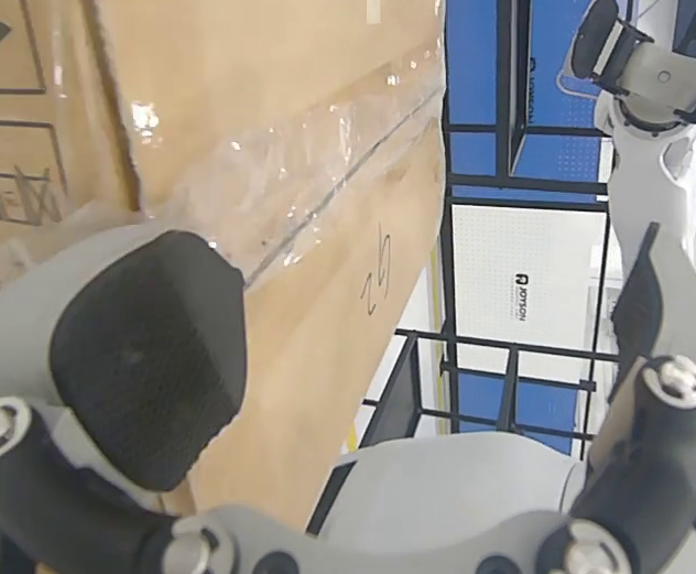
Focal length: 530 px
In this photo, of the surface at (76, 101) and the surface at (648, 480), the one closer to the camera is the surface at (648, 480).
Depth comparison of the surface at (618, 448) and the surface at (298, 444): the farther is the surface at (298, 444).
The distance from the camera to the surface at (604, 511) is 6.9 centimeters.
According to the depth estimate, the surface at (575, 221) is 321.4 centimeters from the camera.
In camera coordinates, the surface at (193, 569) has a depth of 6.2 centimeters.
